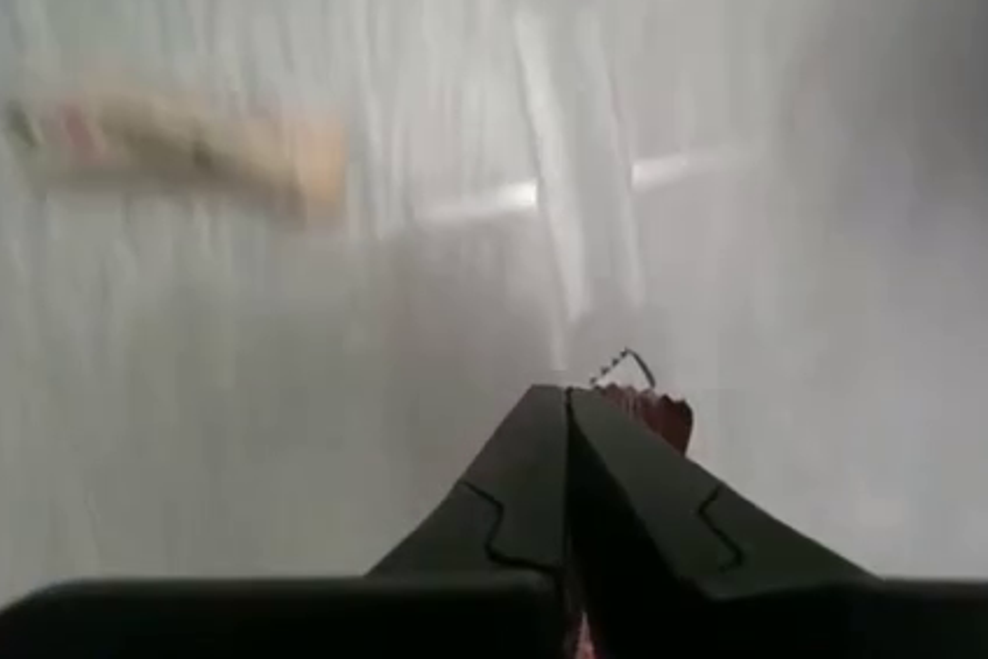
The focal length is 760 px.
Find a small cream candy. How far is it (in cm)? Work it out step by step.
Pixel: (108, 136)
Opposite edges: (12, 127), (342, 173)
Size in the image = sqrt((342 - 12)^2 + (173 - 127)^2) = 333 px
Real size: about 7.8 cm
Depth = focal length * real size / size in the image = 760 * 7.8 / 333 = 17.8 cm
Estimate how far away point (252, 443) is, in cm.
18.1
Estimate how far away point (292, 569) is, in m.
0.182
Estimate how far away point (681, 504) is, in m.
0.071
